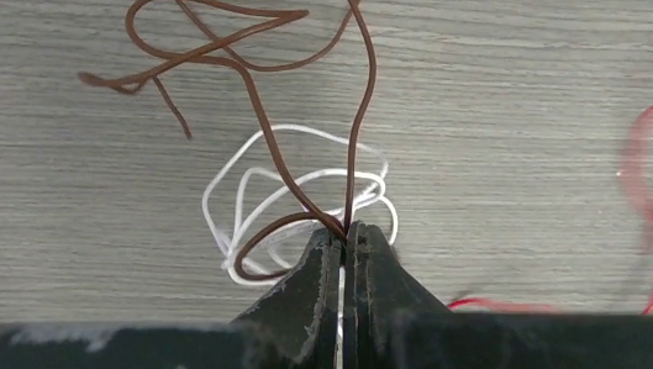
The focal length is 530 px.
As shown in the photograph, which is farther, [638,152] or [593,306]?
[593,306]

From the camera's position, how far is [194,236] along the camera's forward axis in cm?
22.5

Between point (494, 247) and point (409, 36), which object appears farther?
point (494, 247)

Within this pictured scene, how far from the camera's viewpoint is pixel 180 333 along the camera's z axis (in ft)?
0.111

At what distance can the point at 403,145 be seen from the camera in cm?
21.4

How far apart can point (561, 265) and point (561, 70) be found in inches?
3.38

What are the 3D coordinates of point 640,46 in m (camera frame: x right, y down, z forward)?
(0.126, -0.056, 0.204)

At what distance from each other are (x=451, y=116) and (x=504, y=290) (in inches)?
3.27

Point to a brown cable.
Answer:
(247, 32)

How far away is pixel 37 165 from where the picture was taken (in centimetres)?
21.6

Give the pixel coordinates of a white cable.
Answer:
(251,194)

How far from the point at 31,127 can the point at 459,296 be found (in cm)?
18.8

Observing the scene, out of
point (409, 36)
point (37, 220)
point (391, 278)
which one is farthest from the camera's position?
point (37, 220)

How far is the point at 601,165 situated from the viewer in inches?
8.57

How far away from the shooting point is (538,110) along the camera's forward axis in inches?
8.30

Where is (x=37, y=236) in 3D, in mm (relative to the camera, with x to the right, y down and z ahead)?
(-117, 21, 224)

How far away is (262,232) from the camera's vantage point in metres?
0.225

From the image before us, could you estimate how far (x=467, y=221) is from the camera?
0.224 metres

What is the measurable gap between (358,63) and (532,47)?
0.069m
